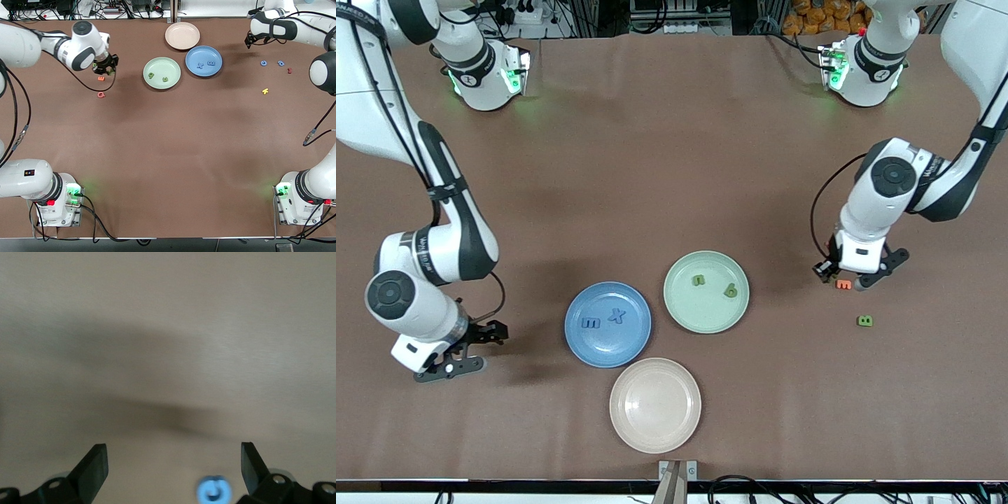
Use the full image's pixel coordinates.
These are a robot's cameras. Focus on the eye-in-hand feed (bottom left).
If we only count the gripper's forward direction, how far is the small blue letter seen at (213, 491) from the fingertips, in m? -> 0.050
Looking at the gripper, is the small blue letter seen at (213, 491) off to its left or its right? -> right
